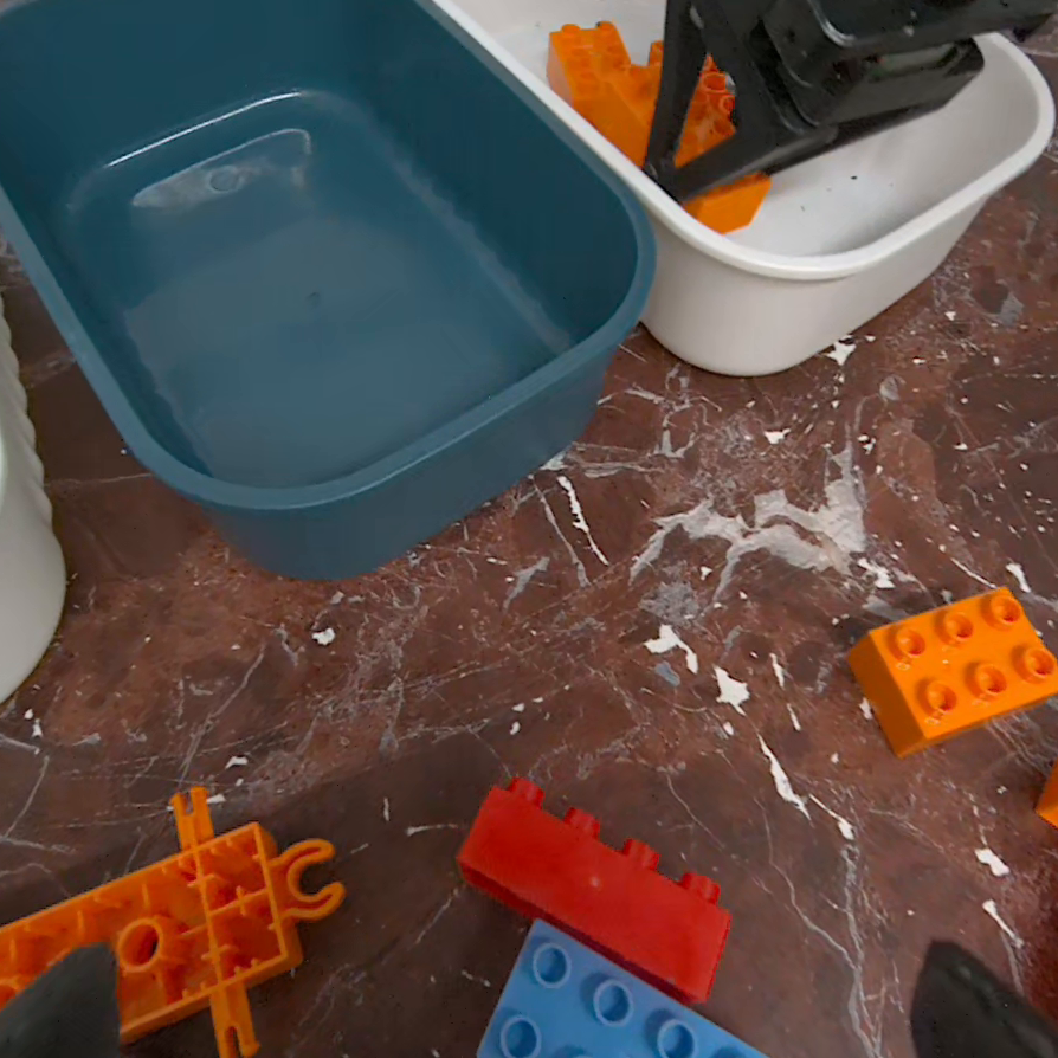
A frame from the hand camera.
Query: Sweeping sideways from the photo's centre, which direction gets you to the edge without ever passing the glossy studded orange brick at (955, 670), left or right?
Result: left
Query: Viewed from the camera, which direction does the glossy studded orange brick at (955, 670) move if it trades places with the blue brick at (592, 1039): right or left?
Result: left
